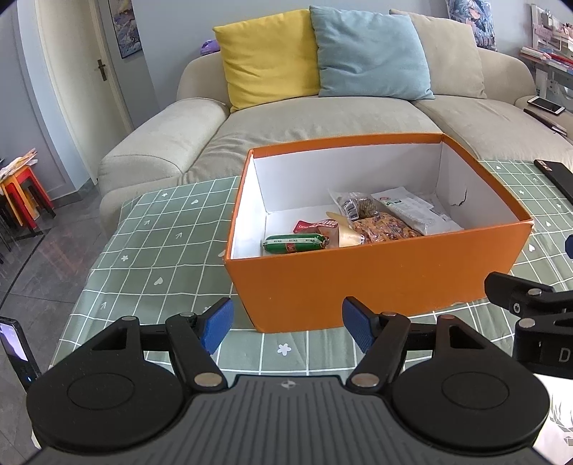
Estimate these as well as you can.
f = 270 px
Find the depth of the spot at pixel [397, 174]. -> About 0.379 m from the camera.
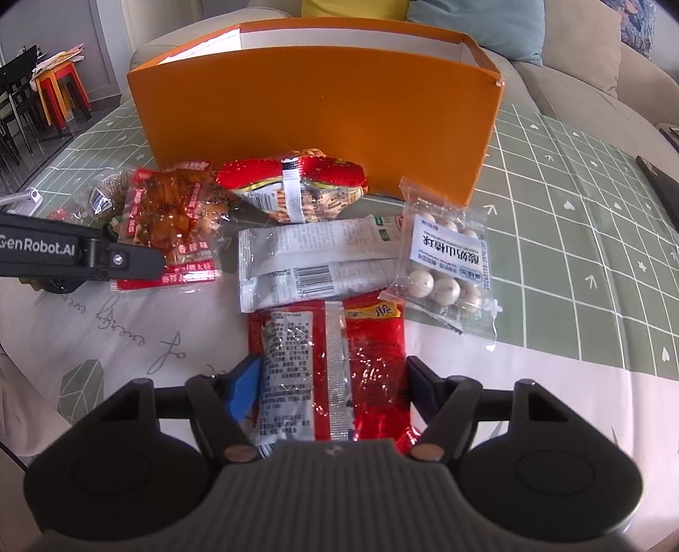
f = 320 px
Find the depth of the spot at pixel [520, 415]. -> About 0.065 m from the camera.
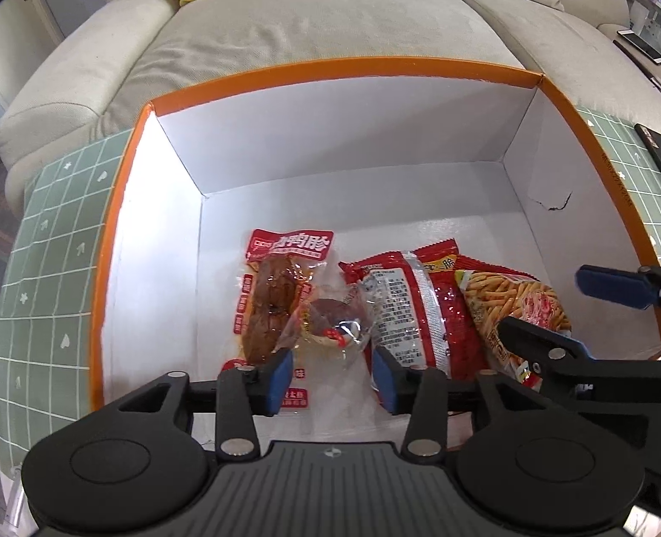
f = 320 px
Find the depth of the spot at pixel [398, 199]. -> About 0.257 m from the camera.
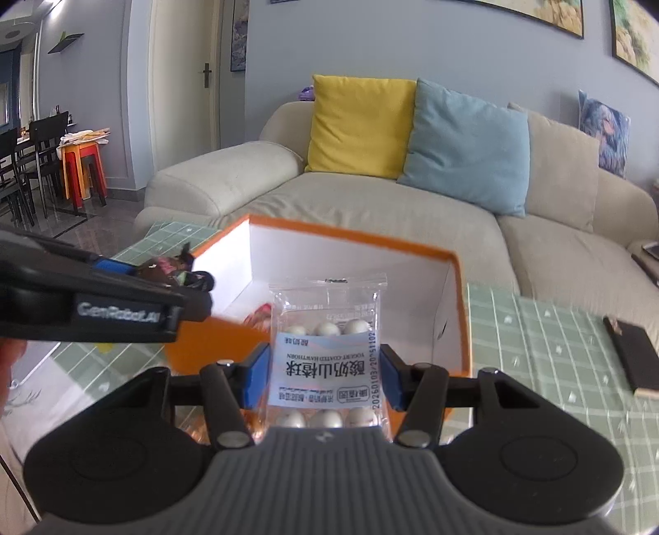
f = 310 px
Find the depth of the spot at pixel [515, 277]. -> About 0.596 m from the camera.
